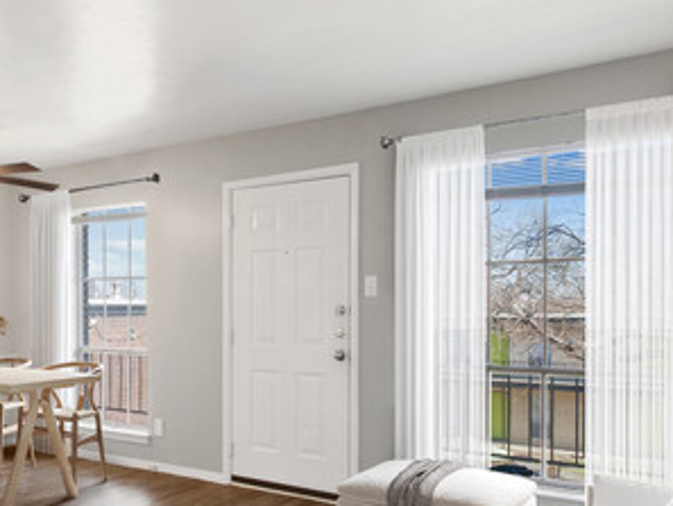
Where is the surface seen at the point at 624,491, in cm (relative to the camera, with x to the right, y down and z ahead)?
(110, 93, 291)

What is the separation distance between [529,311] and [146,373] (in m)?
3.08

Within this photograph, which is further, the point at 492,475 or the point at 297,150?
the point at 297,150

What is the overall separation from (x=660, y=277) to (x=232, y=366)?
2768mm

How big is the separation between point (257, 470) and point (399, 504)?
5.76ft

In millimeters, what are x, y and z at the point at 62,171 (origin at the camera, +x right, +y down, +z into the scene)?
(-2391, -707, 5987)

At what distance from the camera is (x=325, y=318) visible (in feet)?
15.4

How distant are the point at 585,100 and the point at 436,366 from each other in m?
1.61

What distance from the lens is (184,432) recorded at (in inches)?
206

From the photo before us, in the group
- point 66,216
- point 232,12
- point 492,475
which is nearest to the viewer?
point 232,12

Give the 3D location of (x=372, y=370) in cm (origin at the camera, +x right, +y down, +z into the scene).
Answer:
(21, 74, 447)

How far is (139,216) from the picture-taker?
5.67 m

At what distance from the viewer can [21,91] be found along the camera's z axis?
3976mm

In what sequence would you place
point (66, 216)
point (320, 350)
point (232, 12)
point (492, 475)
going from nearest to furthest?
point (232, 12) → point (492, 475) → point (320, 350) → point (66, 216)

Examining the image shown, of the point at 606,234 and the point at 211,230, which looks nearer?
the point at 606,234

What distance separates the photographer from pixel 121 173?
5632 mm

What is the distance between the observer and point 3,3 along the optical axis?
2.83 metres

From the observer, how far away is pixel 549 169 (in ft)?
13.6

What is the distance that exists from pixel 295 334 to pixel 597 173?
6.84 feet

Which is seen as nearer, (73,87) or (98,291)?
(73,87)

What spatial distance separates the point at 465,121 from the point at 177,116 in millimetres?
1799

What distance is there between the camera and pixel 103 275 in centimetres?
591

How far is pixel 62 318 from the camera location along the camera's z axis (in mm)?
5891
